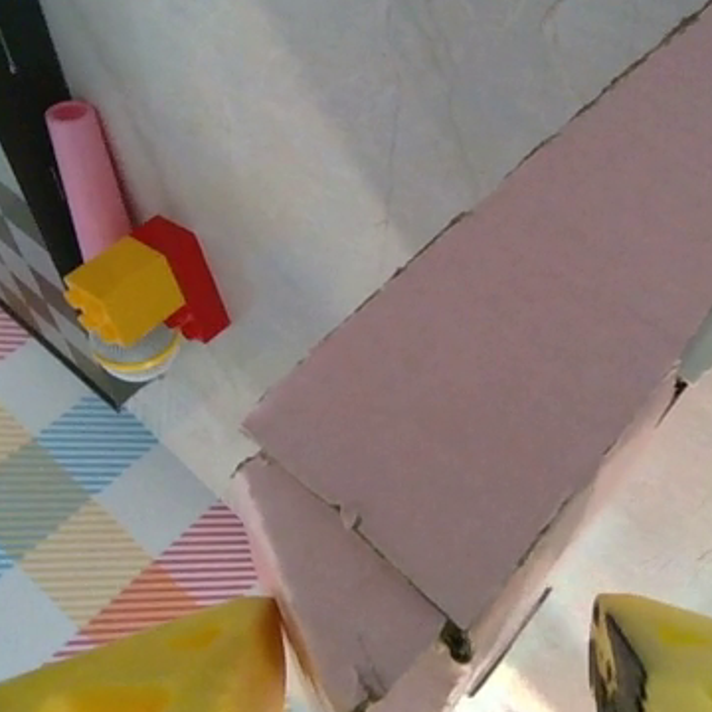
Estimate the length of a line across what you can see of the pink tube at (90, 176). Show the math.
Actual size ~ 2.4 cm
Endpoints: (64, 184), (113, 170)
Size in the image = sqrt((113 - 64)**2 + (184 - 170)**2) = 51 px
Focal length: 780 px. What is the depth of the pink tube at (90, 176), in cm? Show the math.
Depth = focal length * actual size / size in the image = 780 * 2.4 / 51 = 36.7 cm
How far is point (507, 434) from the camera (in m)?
0.084
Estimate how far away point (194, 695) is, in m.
0.068
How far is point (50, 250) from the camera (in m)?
0.420
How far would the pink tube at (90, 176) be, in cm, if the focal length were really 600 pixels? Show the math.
Depth = focal length * actual size / size in the image = 600 * 2.4 / 51 = 28.2 cm
